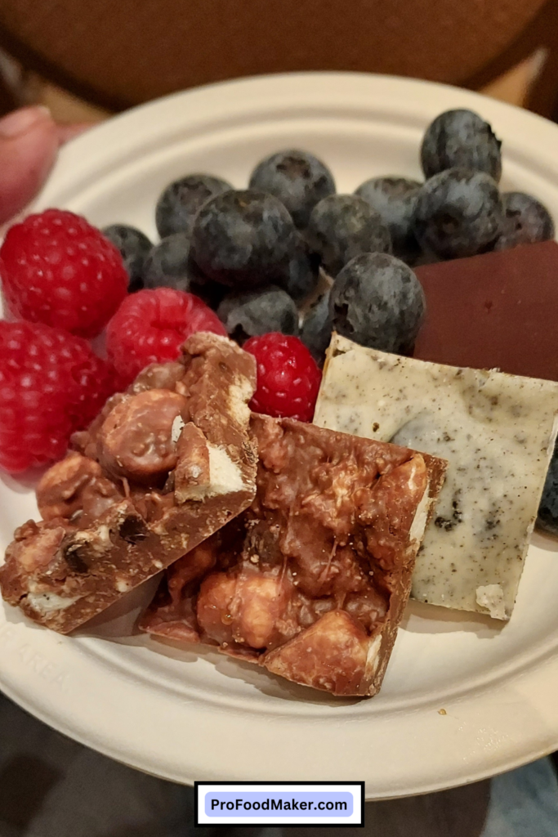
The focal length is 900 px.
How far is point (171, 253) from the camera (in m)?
0.166
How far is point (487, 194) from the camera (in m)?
0.158
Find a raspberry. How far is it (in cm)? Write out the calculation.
Location: (155, 328)
Edges: (107, 351), (205, 305)
Size in the image = √((205 − 107)² + (351 − 305)²) = 108 px
Real size ≈ 1.9 cm
Distance = focal length × real size / size in the image = 900 × 1.9 / 108 = 15.8 cm
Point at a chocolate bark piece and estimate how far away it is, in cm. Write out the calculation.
Location: (310, 561)
Edges: (224, 651), (408, 448)
Size in the image = √((408 − 224)² + (651 − 448)²) = 274 px
Real size ≈ 4.0 cm
Distance = focal length × real size / size in the image = 900 × 4.0 / 274 = 13.1 cm
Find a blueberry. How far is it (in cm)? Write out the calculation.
Location: (243, 239)
Edges: (192, 238), (295, 241)
Size in the image = √((295 − 192)² + (241 − 238)²) = 103 px
Real size ≈ 1.8 cm
Distance = focal length × real size / size in the image = 900 × 1.8 / 103 = 15.7 cm
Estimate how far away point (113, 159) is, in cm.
18.4
